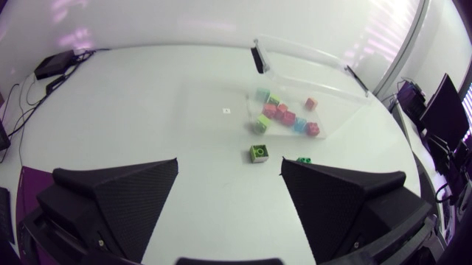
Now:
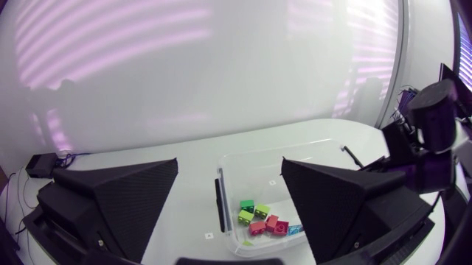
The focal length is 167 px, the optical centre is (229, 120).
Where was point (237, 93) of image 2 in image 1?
[263, 16]
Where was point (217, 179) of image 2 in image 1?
[253, 46]
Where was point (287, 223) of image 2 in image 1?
[294, 114]
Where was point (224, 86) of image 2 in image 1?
[254, 7]
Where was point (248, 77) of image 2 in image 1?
[276, 6]
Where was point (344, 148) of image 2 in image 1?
[347, 66]
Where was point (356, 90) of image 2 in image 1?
[362, 57]
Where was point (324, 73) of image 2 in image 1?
[338, 27]
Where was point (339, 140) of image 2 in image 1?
[340, 84]
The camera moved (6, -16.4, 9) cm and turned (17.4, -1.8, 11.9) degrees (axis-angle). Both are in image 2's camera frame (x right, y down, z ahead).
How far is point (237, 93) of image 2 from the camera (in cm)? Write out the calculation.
Match in image 1: (263, 16)
Lens distortion: too large to triangulate
Depth by eye ≈ 60.0 cm
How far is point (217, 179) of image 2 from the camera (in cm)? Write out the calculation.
Match in image 1: (253, 46)
Lens distortion: too large to triangulate
Depth by eye ≈ 27.6 cm
